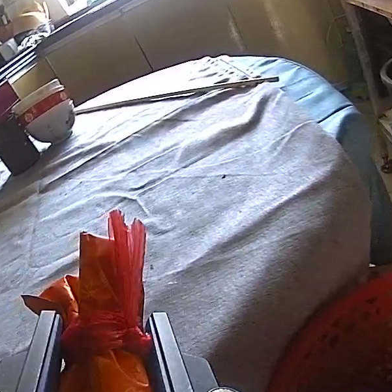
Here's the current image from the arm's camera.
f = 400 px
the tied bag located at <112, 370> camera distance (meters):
0.090
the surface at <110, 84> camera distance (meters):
1.755
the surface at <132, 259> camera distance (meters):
0.115
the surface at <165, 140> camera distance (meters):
0.557
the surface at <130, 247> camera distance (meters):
0.116
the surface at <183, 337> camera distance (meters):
0.271
